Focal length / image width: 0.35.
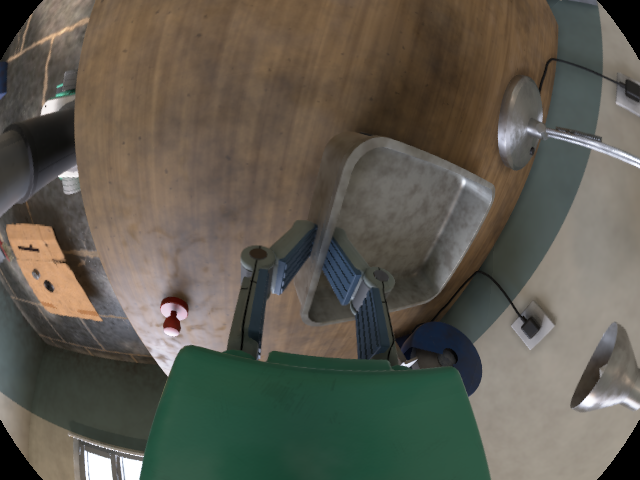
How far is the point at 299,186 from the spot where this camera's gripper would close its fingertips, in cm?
8.1

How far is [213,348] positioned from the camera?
0.938 feet

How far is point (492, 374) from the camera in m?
0.364

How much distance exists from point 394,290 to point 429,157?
14.2 centimetres

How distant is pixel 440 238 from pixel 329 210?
15.8 centimetres

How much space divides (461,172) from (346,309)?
135 mm

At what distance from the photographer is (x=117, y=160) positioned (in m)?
0.116

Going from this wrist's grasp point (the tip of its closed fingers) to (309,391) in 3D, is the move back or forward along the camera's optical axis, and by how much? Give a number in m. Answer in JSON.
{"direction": "back", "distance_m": 0.091}

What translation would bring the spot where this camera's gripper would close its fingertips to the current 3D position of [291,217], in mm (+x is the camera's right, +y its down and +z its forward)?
(-24, -25, 76)

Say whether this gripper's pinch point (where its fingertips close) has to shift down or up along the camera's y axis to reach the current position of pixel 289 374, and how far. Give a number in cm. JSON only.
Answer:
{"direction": "down", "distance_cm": 2.2}

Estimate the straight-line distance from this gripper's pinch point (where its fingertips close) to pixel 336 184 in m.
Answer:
0.042

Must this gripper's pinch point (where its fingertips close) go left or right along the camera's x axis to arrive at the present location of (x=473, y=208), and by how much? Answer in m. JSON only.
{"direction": "right", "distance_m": 0.144}

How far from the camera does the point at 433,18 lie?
11.6 centimetres

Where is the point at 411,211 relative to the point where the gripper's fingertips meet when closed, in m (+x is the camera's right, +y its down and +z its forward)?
(0.080, -0.029, 0.050)

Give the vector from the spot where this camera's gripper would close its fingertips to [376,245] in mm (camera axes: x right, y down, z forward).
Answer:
(51, 0, 59)

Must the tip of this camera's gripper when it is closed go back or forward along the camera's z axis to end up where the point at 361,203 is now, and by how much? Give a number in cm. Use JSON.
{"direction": "forward", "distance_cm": 2.8}

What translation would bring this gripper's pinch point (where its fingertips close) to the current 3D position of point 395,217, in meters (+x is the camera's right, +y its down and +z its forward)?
(0.064, -0.023, 0.047)

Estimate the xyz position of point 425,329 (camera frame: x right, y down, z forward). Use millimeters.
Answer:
(216, 183, 391)

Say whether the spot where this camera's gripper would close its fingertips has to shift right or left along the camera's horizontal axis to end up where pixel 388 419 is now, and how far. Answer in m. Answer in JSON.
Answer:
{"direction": "right", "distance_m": 0.016}

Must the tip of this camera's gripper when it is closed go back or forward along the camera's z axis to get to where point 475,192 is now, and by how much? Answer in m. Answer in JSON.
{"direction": "forward", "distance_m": 0.038}
